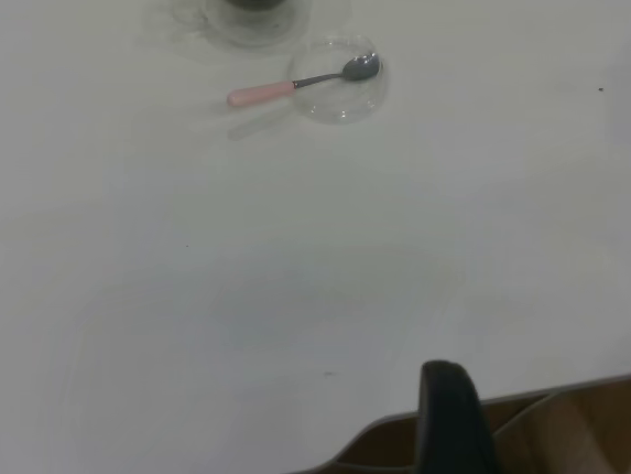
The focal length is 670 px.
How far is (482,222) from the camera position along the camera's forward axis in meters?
0.517

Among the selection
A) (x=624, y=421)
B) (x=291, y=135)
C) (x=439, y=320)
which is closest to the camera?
(x=439, y=320)

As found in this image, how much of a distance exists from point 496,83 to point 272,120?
191 mm

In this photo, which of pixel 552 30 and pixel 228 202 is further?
pixel 552 30

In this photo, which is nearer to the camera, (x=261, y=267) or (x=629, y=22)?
(x=261, y=267)

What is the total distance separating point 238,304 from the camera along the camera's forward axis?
1.605ft

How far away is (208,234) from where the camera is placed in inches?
20.27

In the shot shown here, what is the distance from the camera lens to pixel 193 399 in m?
0.459

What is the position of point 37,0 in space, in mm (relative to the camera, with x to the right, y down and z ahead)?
(-249, -212, 620)

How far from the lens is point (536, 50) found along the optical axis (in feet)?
1.930

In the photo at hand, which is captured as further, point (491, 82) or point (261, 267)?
point (491, 82)

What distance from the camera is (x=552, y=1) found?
61.3 centimetres

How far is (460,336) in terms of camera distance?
1.566 ft

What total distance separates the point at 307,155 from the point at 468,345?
0.642 feet

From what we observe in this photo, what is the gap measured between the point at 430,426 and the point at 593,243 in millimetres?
452

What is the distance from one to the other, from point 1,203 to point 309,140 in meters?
0.244

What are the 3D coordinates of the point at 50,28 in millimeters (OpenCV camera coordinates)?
(-233, -183, 605)

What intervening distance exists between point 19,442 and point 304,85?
13.65 inches

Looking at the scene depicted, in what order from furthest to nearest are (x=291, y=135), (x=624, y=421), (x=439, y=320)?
(x=624, y=421)
(x=291, y=135)
(x=439, y=320)

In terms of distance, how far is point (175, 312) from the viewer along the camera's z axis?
487 mm

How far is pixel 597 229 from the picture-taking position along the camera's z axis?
0.513 meters

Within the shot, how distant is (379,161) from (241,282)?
0.149m

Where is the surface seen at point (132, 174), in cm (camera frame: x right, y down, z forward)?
(-14.4, -4.9, 53.8)
